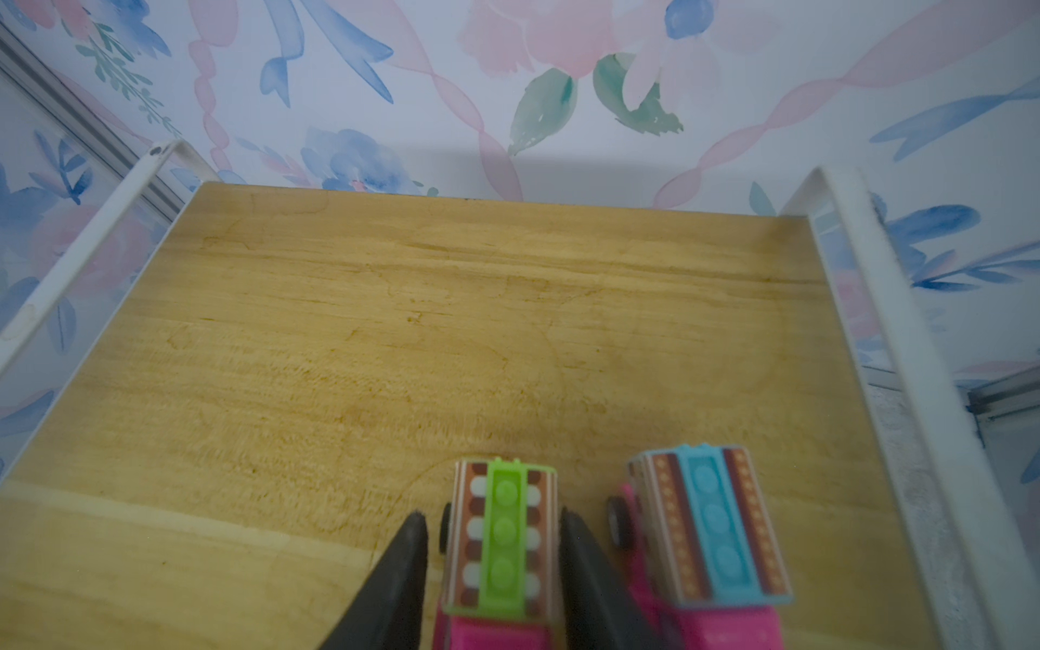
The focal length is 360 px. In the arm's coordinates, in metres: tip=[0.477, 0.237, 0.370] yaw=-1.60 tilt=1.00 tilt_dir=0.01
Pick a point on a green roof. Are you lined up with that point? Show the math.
Green roof: at (502, 540)
Spot straight below the gripper: (487, 532)
Gap right in the image: about 0.004 m
Gap up in the image: about -0.002 m
Image right, in the arm's axes = (cos(yaw), sin(yaw)) = (cos(-1.60), sin(-1.60)) = (-0.029, -1.000)
Image up, in the arm's axes = (-sin(yaw), cos(yaw)) = (1.000, -0.029)
Move = gap right * image right + gap up * image up = 0.004 * (-0.029, -1.000) + (-0.002) * (1.000, -0.029) = (-0.002, -0.004) m
Target = tip + move = (0.477, 0.237) + (-0.002, -0.004) = (0.475, 0.233) m
Distance to move = sqrt((-0.002)^2 + (-0.004)^2) = 0.004 m
Lined up (within 0.02 m)? 0.004 < 0.02, so yes
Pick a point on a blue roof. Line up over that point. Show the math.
Blue roof: at (711, 523)
Spot straight below the gripper: (487, 532)
Gap right in the image: about 0.049 m
Gap up in the image: about 0.000 m
Image right, in the arm's axes = (cos(yaw), sin(yaw)) = (cos(-1.60), sin(-1.60)) = (-0.029, -1.000)
Image up, in the arm's axes = (-sin(yaw), cos(yaw)) = (1.000, -0.029)
Move = gap right * image right + gap up * image up = 0.049 * (-0.029, -1.000) + 0.000 * (1.000, -0.029) = (-0.001, -0.049) m
Target = tip + move = (0.477, 0.237) + (-0.001, -0.049) = (0.476, 0.188) m
Distance to move = sqrt((-0.001)^2 + (-0.049)^2) = 0.049 m
Lined up to begin with (within 0.02 m)? 0.049 >= 0.02, so no
